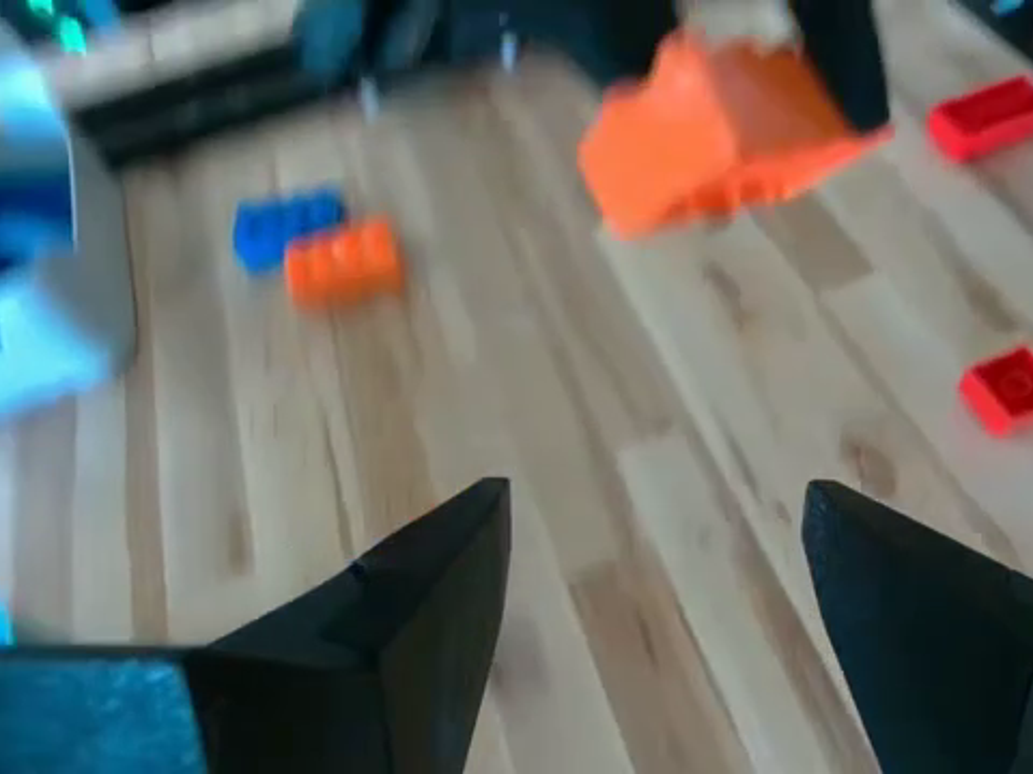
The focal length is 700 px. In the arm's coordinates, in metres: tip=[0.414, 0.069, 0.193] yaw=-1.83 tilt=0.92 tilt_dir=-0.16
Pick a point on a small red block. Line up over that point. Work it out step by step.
Small red block: at (1012, 388)
Where the gripper would land: (698, 707)
Error right in the picture ≈ 0.151 m
Error up in the picture ≈ 0.130 m
Picture right, in the arm's axes = (cos(yaw), sin(yaw)) = (cos(-1.83), sin(-1.83)) = (-0.256, -0.967)
Picture up, in the arm's axes = (-sin(yaw), cos(yaw)) = (0.967, -0.256)
Move = error right × picture right + error up × picture up = 0.151 × (-0.256, -0.967) + 0.130 × (0.967, -0.256) = (0.087, -0.179) m
Goal = tip + move = (0.414, 0.069) + (0.087, -0.179) = (0.501, -0.110) m
Distance to move = √(0.087² + (-0.179)²) = 0.199 m
Lined up before the move (within 0.02 m)? 0.199 ≥ 0.02, so no
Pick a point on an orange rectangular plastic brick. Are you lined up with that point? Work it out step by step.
Orange rectangular plastic brick: at (341, 269)
Where the gripper would land: (698, 707)
Error right in the picture ≈ -0.185 m
Error up in the picture ≈ 0.225 m
Picture right, in the arm's axes = (cos(yaw), sin(yaw)) = (cos(-1.83), sin(-1.83)) = (-0.256, -0.967)
Picture up, in the arm's axes = (-sin(yaw), cos(yaw)) = (0.967, -0.256)
Move = error right × picture right + error up × picture up = -0.185 × (-0.256, -0.967) + 0.225 × (0.967, -0.256) = (0.265, 0.121) m
Goal = tip + move = (0.414, 0.069) + (0.265, 0.121) = (0.679, 0.190) m
Distance to move = √(0.265² + 0.121²) = 0.291 m
Lined up (within 0.02 m)? 0.291 ≥ 0.02, so no
